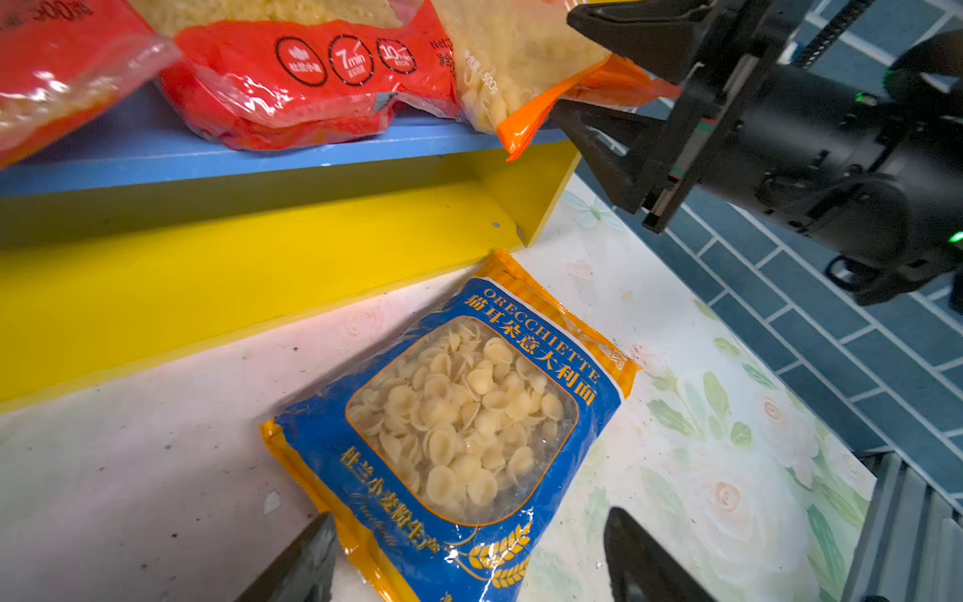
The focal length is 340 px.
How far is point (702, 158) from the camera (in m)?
0.151
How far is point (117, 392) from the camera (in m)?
0.223
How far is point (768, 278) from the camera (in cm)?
45.8
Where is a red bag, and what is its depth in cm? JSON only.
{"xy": [269, 86], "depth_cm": 14.3}
